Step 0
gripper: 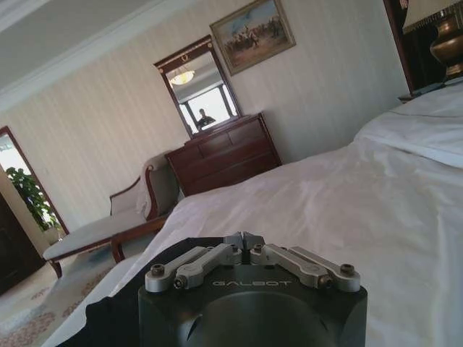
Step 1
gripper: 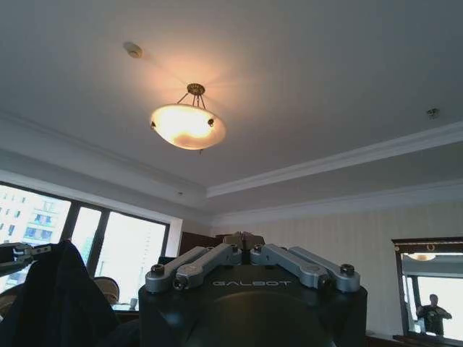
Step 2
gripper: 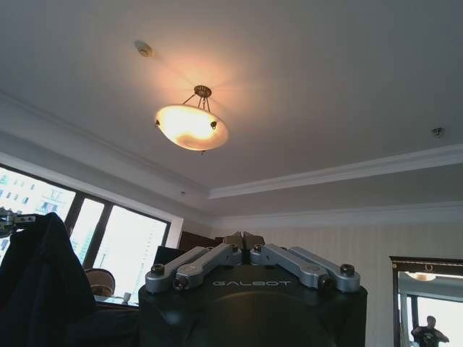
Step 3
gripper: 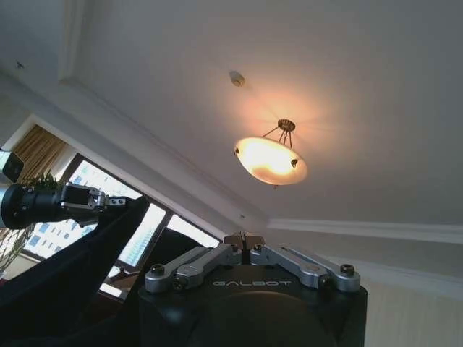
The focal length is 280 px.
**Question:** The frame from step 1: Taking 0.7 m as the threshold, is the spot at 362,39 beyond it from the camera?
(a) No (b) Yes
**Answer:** b

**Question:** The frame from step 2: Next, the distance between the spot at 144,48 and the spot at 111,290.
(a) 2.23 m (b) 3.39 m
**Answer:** b

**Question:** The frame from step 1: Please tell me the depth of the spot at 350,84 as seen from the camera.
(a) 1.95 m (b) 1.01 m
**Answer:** a

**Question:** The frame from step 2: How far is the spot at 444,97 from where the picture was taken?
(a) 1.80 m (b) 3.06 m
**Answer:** a

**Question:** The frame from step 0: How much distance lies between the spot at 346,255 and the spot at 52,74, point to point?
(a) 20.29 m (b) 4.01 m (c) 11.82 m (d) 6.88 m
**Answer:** b

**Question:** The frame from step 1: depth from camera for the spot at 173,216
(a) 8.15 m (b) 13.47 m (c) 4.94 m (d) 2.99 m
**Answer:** c

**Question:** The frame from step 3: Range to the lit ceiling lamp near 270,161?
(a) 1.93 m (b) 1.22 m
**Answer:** a

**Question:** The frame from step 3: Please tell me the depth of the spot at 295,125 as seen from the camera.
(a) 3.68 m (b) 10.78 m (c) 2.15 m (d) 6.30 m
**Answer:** c

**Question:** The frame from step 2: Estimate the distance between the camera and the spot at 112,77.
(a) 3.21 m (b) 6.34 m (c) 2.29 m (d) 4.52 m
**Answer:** c

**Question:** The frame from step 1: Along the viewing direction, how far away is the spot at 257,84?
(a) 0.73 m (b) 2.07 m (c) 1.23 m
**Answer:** b

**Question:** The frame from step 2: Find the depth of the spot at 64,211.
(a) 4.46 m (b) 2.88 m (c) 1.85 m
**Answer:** a

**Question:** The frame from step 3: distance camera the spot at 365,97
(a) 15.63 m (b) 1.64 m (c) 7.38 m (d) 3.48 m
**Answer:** b

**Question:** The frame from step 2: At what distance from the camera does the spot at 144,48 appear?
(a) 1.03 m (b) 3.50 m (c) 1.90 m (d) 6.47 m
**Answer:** c

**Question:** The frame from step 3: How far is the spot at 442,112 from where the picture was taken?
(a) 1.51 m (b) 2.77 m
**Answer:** a

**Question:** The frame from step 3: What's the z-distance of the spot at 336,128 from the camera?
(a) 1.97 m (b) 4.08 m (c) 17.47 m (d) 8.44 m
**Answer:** a

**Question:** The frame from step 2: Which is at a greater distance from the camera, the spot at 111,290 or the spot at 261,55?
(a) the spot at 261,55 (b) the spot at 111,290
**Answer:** b

